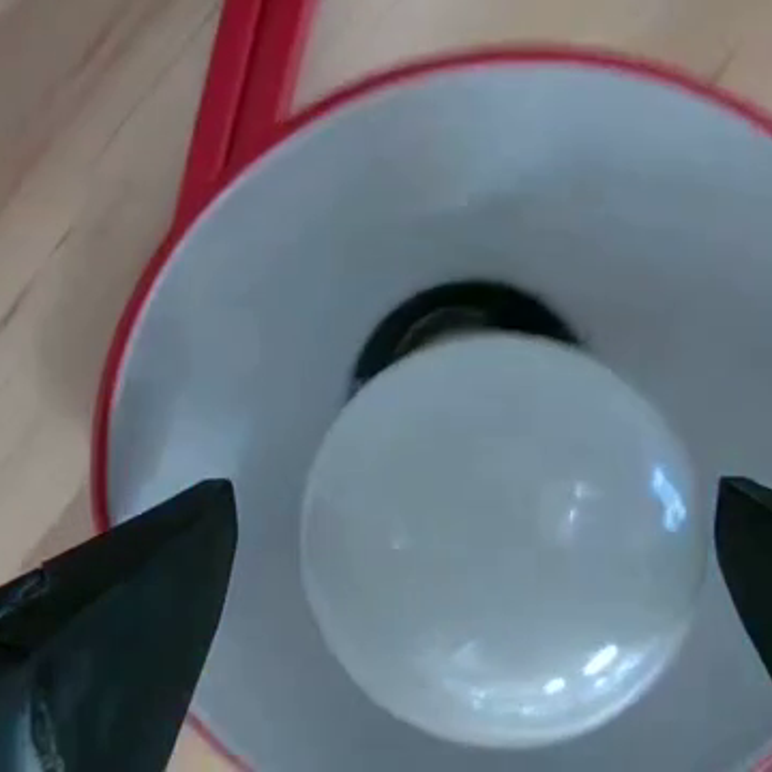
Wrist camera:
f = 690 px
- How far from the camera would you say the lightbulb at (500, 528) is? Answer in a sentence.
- The depth is 10 cm.
